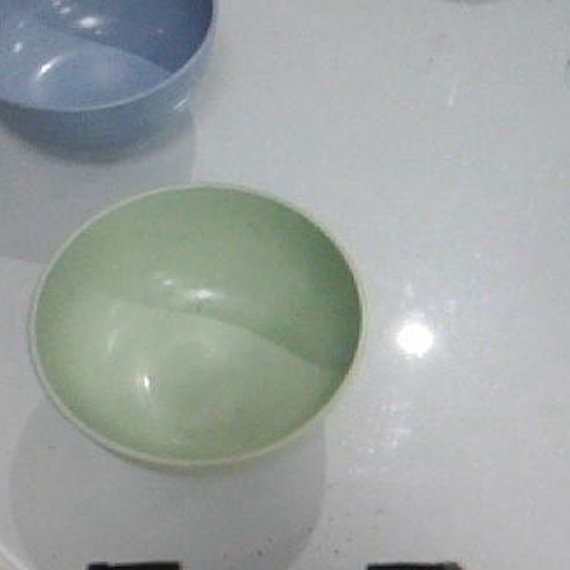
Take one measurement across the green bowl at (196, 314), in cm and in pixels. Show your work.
Real span ≈ 12.8 cm
Opposite edges: (32, 327), (359, 327)
Span in pixels = 359 - 32 = 327 px
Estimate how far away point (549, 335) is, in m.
0.40
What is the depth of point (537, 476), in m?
0.37
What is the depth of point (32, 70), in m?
0.48
